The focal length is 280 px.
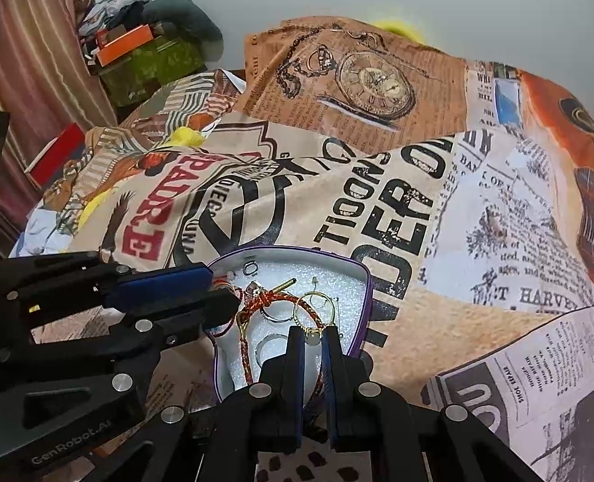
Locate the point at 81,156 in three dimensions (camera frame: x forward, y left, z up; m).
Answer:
(0.659, 0.673, 0.284)

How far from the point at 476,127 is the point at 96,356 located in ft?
1.609

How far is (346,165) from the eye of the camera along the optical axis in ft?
0.691

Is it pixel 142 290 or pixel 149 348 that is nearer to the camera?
pixel 149 348

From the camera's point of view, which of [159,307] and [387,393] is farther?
[159,307]

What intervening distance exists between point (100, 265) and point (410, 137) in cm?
37.7

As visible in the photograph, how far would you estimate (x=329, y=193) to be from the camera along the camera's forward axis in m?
0.204

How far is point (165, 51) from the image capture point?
105.7 centimetres

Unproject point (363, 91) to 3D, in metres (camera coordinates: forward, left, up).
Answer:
(0.361, -0.093, 0.221)

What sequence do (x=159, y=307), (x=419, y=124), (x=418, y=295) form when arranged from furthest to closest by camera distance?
1. (x=419, y=124)
2. (x=418, y=295)
3. (x=159, y=307)

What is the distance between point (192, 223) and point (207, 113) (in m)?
0.658

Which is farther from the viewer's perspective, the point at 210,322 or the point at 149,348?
the point at 210,322

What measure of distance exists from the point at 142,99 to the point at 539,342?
1.628 metres

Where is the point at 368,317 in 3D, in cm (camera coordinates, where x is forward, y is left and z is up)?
(13.1, -3.5, -3.7)

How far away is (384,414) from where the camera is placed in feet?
0.199

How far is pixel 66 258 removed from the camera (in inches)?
4.43

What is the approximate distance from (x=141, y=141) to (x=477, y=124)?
33.07 inches

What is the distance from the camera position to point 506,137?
0.741 feet

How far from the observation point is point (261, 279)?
0.159 m

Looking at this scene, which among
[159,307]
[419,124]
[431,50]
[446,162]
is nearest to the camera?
[159,307]

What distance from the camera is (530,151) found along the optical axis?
0.215m

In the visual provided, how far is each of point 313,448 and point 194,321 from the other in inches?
3.25

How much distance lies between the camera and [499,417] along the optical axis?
0.079 m
